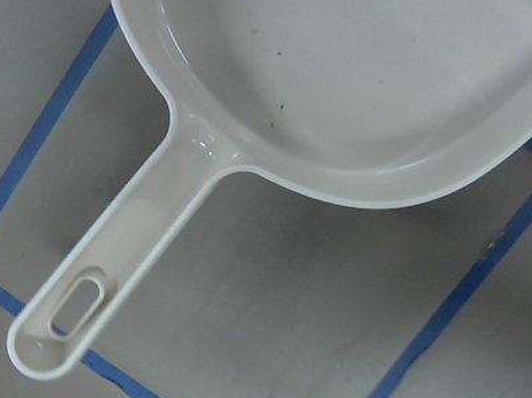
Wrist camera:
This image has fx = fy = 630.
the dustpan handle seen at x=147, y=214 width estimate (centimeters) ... 3.0
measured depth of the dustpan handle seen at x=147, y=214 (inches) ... 10.8
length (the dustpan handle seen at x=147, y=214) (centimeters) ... 12.7
